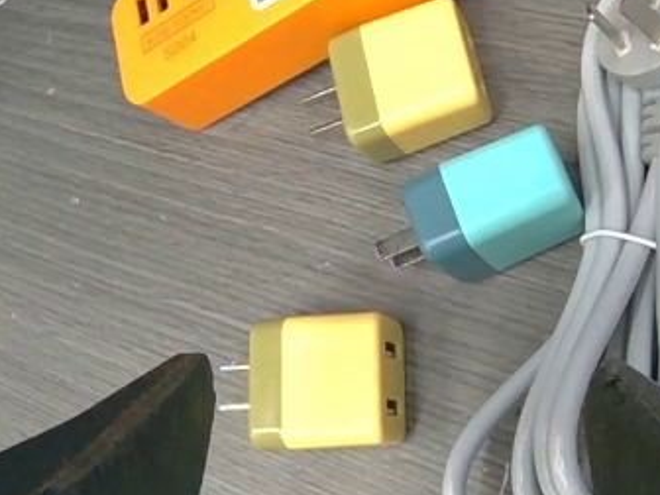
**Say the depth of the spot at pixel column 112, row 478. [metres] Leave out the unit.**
0.105

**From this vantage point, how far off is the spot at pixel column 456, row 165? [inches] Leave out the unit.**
9.3

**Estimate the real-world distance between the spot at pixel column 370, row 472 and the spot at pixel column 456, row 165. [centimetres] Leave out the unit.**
10.4

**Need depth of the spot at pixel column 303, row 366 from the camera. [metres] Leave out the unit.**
0.261

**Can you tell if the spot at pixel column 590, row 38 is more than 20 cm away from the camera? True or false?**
True.

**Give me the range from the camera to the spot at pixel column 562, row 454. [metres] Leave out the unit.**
0.206

